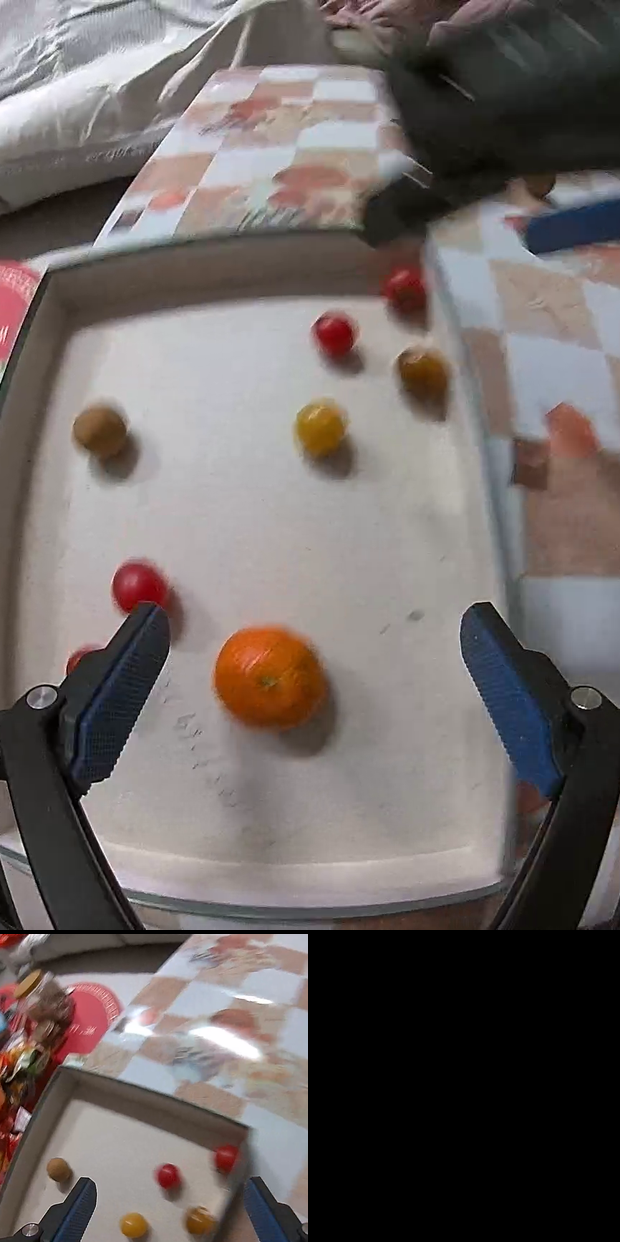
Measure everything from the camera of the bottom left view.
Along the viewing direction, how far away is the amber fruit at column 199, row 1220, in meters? 0.146 meters
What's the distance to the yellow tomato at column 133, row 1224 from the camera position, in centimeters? 16.0 centimeters
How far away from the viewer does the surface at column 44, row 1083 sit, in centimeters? 52.9 centimeters
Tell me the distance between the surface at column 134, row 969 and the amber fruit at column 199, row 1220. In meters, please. 1.452 meters
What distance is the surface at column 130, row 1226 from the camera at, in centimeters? 16.0 centimeters
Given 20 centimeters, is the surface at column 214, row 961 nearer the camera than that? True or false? false
